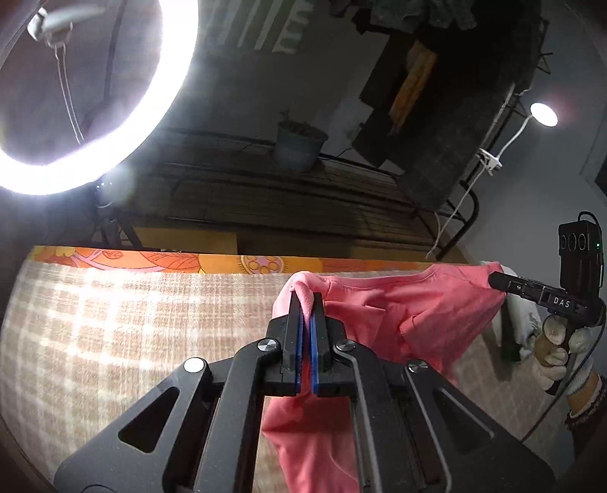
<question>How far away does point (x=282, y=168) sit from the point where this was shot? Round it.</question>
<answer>68 cm or so.</answer>
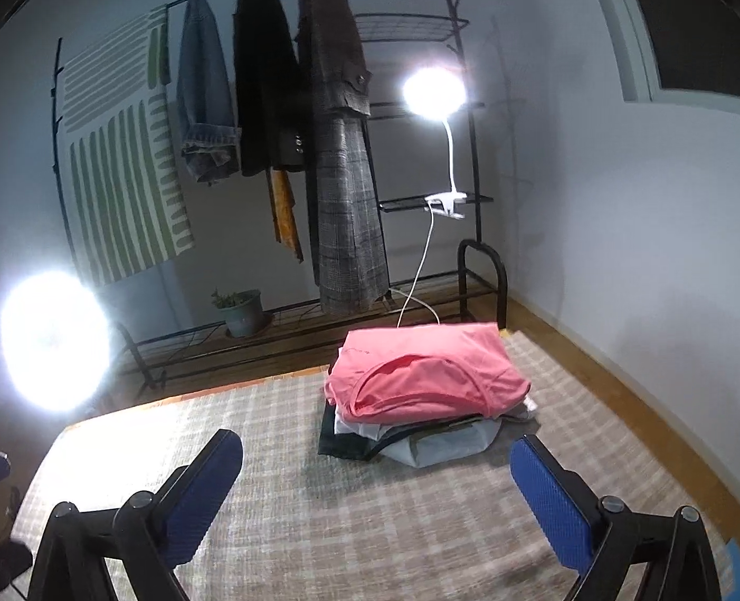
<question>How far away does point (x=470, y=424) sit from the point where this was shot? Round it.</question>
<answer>41 cm or so.</answer>
